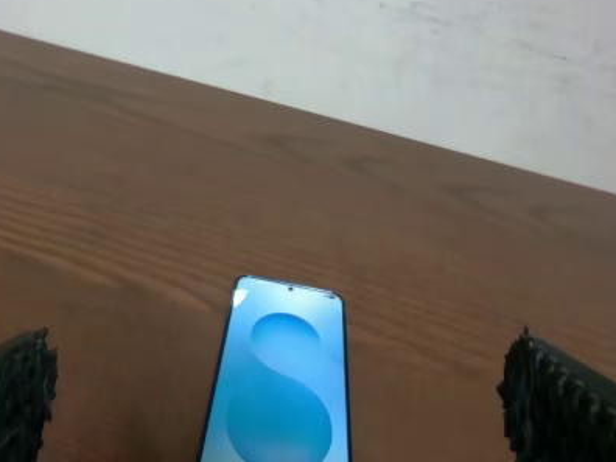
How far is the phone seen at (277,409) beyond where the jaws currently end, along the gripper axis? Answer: Approx. 113 millimetres.
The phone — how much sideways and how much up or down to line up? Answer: Left by 3 millimetres, then down by 150 millimetres.
